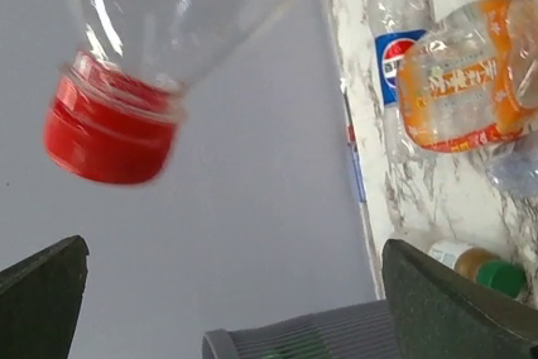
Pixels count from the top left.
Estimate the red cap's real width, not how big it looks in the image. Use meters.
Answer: 0.029 metres
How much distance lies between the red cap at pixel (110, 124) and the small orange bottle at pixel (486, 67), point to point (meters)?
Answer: 0.391 metres
